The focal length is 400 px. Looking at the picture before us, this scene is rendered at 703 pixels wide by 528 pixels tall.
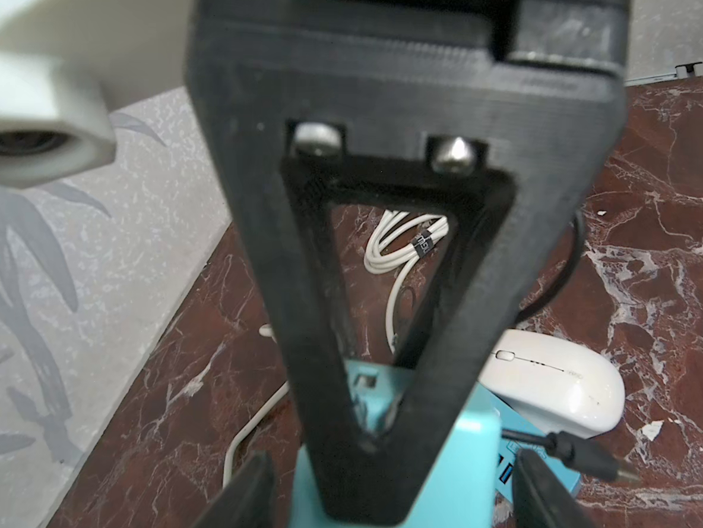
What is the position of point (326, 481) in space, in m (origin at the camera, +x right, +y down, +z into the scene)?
(-0.004, 0.036, 0.074)

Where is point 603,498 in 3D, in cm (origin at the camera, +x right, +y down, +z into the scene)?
(17.6, 15.2, 26.9)

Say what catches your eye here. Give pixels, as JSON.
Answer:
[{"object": "black cable", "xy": [576, 452]}]

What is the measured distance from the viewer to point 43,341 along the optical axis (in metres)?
0.50

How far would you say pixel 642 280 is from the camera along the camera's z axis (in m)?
0.33

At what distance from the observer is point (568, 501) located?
0.07 m

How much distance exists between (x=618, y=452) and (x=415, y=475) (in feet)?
0.95

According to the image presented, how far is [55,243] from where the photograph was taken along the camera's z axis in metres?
0.51

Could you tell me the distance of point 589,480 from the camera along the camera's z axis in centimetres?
27.7

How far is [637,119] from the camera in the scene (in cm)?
42.9

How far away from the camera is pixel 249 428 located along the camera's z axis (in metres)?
0.42

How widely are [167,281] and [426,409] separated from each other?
0.62m

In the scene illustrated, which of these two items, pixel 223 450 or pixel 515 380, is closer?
pixel 515 380

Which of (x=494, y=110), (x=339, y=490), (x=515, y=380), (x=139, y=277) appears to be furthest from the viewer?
(x=139, y=277)

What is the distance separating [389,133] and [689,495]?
0.33 m

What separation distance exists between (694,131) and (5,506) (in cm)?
82.8

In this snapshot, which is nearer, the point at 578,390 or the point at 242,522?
the point at 242,522

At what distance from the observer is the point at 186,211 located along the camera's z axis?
64.3 cm
